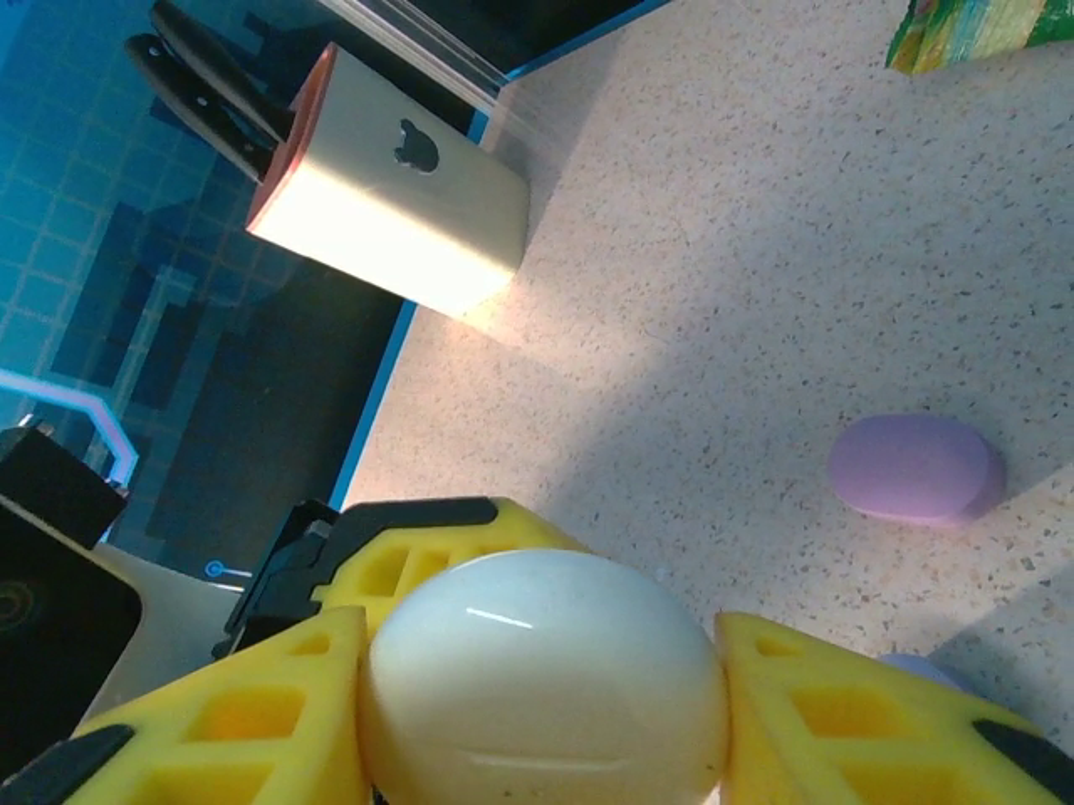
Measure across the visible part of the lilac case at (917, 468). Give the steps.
Real size ≈ 4.1 cm
Edge pixels: (917, 415), (917, 524)
Size in the image = 524 − 415 = 109 px
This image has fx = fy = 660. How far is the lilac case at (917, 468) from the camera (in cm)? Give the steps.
Distance = focal length × real size / size in the image = 660 × 4.1 / 109 = 24.8 cm
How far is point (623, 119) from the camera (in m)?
0.53
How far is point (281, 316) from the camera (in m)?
0.72
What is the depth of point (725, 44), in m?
0.46
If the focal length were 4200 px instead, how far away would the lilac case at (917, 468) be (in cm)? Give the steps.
Distance = focal length × real size / size in the image = 4200 × 4.1 / 109 = 158.0 cm
